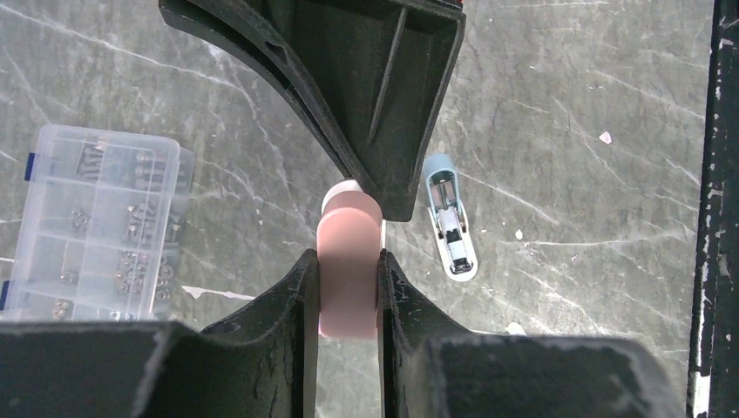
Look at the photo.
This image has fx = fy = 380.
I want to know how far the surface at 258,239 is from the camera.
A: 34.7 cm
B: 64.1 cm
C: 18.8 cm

A

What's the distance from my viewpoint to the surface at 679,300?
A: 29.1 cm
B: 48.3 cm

A

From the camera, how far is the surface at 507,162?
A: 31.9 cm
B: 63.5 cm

A

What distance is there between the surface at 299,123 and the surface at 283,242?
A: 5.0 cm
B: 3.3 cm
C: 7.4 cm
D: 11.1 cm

D

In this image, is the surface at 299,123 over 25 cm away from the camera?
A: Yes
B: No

A

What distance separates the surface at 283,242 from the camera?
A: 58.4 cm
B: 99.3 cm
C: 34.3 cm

C

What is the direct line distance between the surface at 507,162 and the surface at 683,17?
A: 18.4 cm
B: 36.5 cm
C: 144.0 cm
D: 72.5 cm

A

